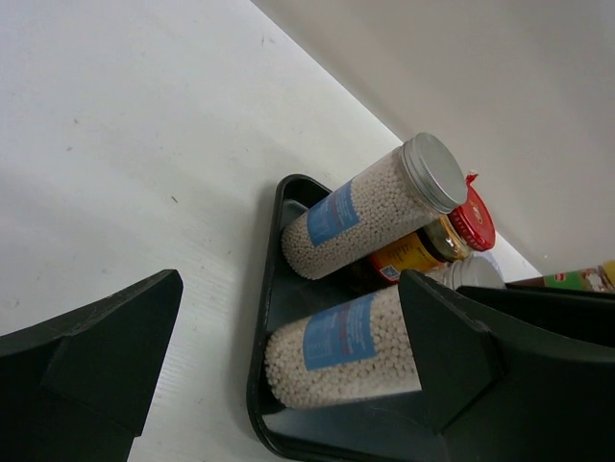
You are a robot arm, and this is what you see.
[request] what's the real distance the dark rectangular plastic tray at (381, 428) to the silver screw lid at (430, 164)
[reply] approx. 228 millimetres
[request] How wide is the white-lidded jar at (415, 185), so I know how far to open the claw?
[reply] approx. 55 millimetres
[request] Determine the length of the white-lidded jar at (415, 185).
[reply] approx. 155 millimetres
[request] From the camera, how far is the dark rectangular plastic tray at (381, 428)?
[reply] approx. 322 millimetres
